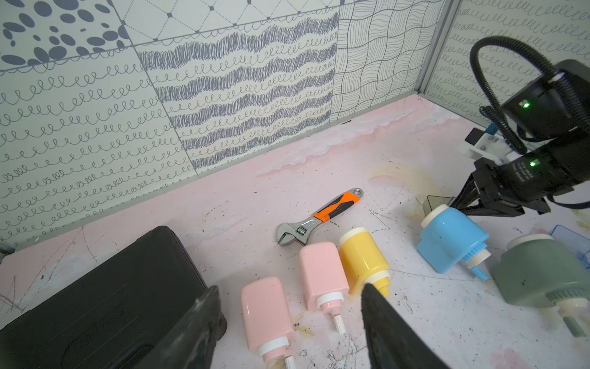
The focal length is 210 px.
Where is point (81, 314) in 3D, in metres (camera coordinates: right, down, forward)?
(-0.265, 0.161, 0.262)

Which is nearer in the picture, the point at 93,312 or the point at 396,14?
the point at 93,312

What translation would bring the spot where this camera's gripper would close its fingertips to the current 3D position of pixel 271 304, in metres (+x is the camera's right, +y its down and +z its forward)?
(-0.024, 0.089, 0.151)

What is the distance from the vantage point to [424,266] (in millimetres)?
340

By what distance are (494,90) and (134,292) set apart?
928mm

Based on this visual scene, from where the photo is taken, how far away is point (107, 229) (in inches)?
16.55

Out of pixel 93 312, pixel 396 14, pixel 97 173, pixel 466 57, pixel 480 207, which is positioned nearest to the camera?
pixel 93 312

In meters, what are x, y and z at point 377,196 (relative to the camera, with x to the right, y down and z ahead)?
(0.183, 0.034, 0.438)

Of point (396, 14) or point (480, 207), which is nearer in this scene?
point (480, 207)

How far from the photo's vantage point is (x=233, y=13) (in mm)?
374

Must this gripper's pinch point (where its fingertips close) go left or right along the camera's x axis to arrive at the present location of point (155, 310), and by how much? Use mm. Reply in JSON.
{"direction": "left", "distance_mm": 171}

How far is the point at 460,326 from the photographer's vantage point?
28.5 centimetres

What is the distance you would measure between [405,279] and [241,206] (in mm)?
322

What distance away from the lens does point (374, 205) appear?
0.42m

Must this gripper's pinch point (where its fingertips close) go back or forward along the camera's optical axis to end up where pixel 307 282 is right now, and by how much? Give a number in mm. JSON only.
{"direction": "forward", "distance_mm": 168}

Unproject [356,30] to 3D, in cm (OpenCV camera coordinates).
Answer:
(16.2, -34.2, 50.9)

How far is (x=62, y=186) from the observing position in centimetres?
40.7

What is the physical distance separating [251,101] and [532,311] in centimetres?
58.9

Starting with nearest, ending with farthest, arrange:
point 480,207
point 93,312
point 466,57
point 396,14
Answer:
point 93,312
point 480,207
point 396,14
point 466,57

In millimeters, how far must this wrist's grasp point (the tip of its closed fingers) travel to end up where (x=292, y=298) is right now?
258

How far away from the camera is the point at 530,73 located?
517 millimetres

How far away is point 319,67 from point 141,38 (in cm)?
36.8

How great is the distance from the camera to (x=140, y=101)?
1.262 feet

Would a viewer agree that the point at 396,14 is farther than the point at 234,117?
Yes

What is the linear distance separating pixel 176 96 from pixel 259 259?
335mm

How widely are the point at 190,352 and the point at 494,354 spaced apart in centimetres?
38.6

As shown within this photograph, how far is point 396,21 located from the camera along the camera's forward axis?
548 mm
